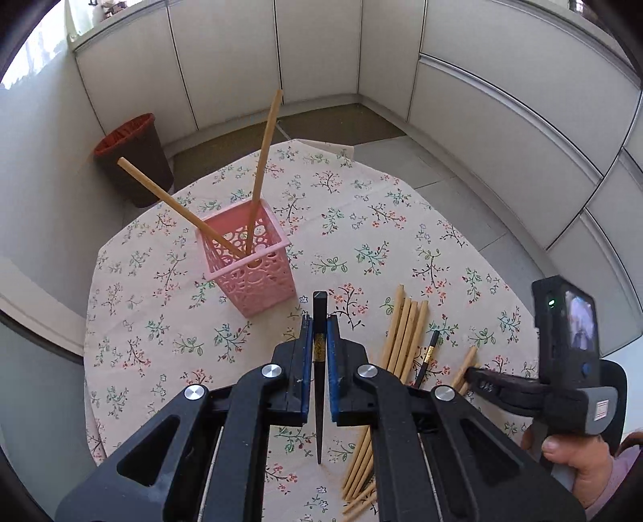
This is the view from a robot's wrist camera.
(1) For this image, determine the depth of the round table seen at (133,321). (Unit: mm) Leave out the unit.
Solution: 267
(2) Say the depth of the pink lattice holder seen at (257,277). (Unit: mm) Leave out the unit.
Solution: 218
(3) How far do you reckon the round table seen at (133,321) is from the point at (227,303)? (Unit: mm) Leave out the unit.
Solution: 155
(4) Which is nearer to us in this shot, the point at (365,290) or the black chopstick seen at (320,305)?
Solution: black chopstick seen at (320,305)
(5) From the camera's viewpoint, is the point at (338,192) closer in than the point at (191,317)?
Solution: No.
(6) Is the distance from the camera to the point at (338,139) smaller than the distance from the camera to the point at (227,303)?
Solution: No.
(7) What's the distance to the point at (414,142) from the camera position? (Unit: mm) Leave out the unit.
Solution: 940
